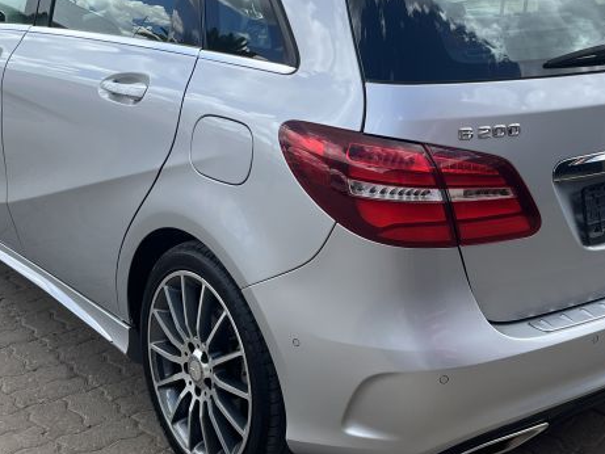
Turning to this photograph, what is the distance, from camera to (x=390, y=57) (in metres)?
2.44

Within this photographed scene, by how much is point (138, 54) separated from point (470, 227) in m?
1.31

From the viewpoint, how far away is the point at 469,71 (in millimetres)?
2468

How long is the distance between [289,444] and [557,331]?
0.76 meters

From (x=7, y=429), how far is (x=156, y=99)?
50.2 inches

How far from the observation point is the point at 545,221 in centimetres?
250

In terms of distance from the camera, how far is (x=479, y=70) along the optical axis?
2.48 meters

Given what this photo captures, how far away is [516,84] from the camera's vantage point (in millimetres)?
2493

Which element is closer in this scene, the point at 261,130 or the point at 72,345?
the point at 261,130

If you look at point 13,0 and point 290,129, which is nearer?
point 290,129

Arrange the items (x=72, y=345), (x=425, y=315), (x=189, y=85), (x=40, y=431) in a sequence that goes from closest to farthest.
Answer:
(x=425, y=315) → (x=189, y=85) → (x=40, y=431) → (x=72, y=345)

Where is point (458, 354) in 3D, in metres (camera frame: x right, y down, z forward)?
(0.38, 0.31, 2.41)

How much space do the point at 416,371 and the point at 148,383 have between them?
3.92 feet

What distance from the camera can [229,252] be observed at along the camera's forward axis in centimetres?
269

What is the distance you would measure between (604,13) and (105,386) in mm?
2203

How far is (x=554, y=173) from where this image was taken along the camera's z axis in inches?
98.1

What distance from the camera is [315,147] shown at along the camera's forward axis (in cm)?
247

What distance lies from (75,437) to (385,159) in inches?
64.2

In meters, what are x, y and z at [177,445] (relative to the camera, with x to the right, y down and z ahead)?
(-0.39, 0.68, 3.16)

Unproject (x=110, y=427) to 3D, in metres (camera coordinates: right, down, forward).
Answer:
(-0.65, 0.68, 3.45)

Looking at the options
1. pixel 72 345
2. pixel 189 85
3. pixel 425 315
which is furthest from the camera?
pixel 72 345

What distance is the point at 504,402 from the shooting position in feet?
8.14

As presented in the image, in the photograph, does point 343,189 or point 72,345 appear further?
point 72,345
